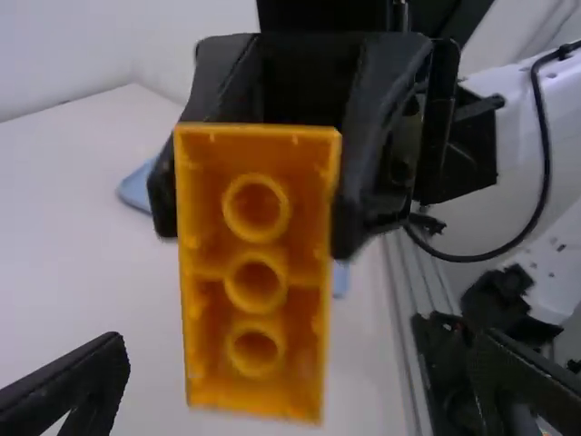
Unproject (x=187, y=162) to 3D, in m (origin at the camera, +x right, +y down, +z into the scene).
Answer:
(-0.021, -0.011, 0.068)

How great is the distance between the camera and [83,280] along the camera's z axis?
380mm

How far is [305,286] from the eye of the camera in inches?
2.86

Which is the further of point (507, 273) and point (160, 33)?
point (160, 33)

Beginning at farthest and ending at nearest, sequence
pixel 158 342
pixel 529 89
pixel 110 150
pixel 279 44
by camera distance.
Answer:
pixel 110 150 → pixel 158 342 → pixel 529 89 → pixel 279 44

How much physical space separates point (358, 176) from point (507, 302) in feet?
1.22

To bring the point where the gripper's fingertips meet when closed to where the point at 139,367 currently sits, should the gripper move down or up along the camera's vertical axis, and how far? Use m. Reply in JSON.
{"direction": "down", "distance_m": 0.105}

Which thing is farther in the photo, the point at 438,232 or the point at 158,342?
the point at 438,232

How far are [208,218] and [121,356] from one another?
0.05 m

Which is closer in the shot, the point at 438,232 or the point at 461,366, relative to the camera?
the point at 461,366

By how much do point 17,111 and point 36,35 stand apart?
0.400 feet

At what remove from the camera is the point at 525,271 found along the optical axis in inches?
14.18

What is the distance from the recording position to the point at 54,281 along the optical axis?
1.193 feet

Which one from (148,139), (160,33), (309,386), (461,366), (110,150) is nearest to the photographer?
(309,386)

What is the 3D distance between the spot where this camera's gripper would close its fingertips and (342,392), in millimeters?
368

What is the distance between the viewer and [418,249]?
0.75m

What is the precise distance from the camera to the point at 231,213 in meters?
0.07

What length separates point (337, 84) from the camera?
12.2 cm

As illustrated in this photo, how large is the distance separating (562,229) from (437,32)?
0.862ft

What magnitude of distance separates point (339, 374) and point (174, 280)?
9.22 inches

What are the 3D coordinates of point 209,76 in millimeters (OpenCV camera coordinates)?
(-25, -41, 99)

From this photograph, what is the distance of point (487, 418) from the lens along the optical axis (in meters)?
0.09

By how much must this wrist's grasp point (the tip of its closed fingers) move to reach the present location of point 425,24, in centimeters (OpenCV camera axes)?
(6.4, -13.5, 8.4)

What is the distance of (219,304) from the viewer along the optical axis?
78mm

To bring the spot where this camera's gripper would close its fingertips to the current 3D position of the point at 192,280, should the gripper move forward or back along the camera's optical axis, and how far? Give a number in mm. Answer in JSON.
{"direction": "back", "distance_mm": 22}

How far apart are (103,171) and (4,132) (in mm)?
140

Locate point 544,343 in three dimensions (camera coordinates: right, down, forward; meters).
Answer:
(0.254, 0.126, 0.362)
